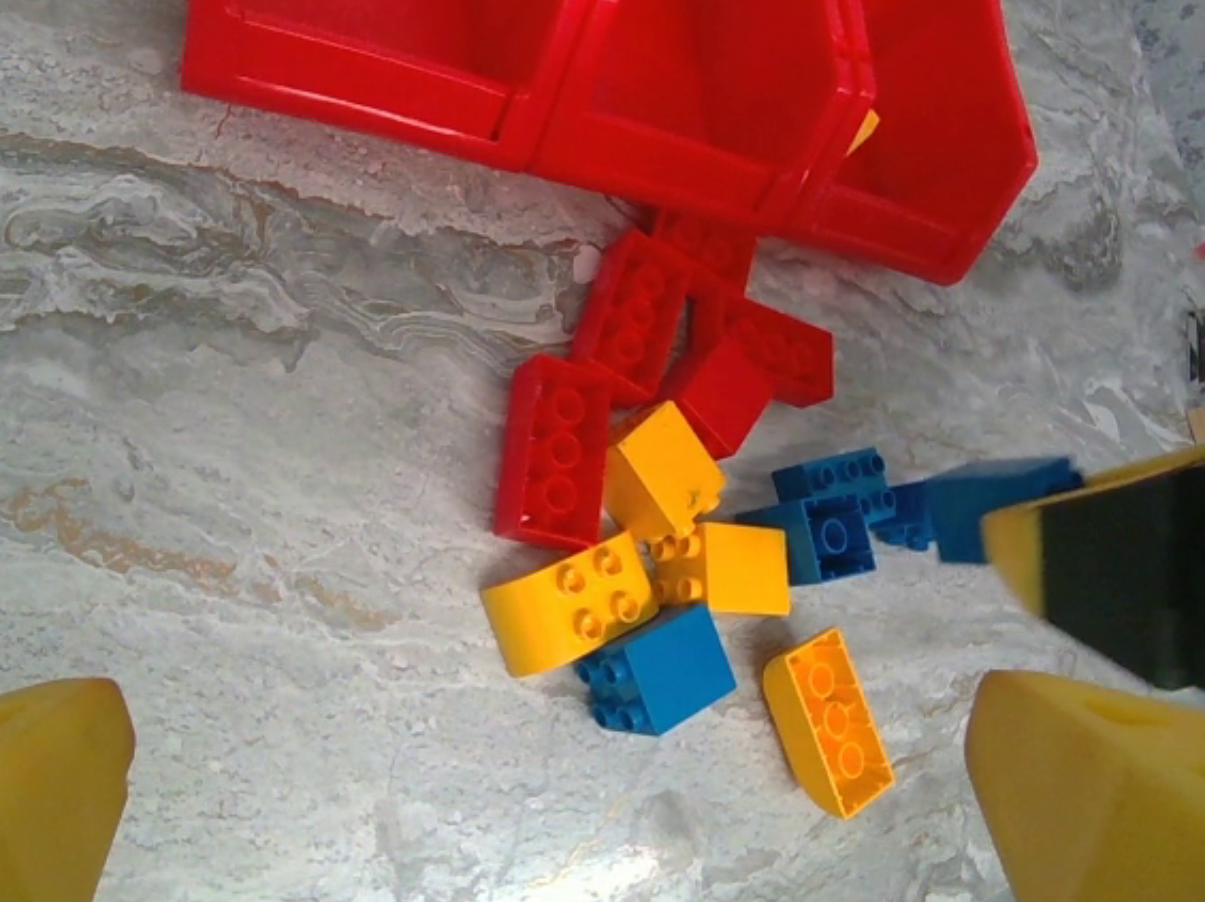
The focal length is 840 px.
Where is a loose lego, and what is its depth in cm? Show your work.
Location: (662, 514)
Opposite edges: (623, 433), (694, 534)
Span in the image = √((694 - 623)² + (534 - 433)²) = 123 px
True span ≈ 4.5 cm
Distance from the camera = focal length × true span / span in the image = 840 × 4.5 / 123 = 30.7 cm
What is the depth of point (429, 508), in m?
0.288
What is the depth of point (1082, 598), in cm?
24.2
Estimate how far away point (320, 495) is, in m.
0.272
